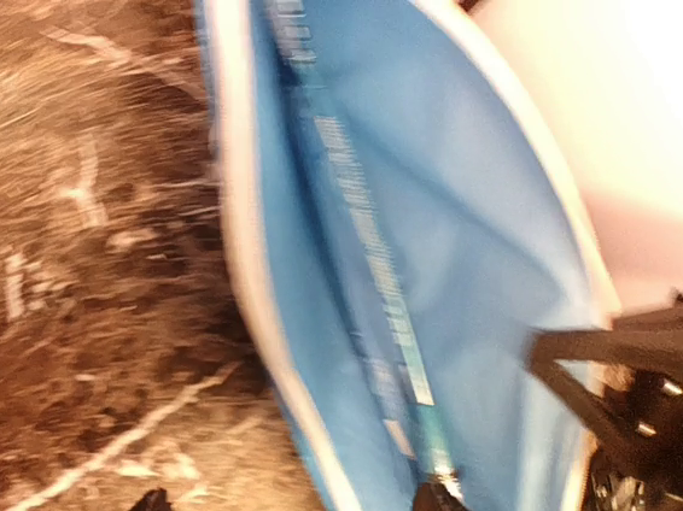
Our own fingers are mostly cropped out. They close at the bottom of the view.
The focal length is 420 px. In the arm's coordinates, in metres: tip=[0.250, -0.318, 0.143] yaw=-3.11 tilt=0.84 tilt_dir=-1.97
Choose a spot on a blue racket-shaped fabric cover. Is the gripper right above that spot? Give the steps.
Blue racket-shaped fabric cover: at (494, 264)
Going straight down, the gripper lands at: (190, 462)
Gap right in the image ≈ 0.109 m
Gap up in the image ≈ 0.087 m
Image right, in the arm's axes = (cos(yaw), sin(yaw)) = (cos(-3.11), sin(-3.11)) = (-1.000, -0.032)
Image up, in the arm's axes = (-sin(yaw), cos(yaw)) = (0.032, -1.000)
Move = gap right · image right + gap up · image up = 0.109 · (-1.000, -0.032) + 0.087 · (0.032, -1.000) = (-0.106, -0.090) m
Target = tip + move = (0.250, -0.318) + (-0.106, -0.090) = (0.144, -0.408) m
Length of the move = √((-0.106)² + (-0.090)²) = 0.139 m
Lined up (within 0.02 m)? 0.139 ≥ 0.02, so no
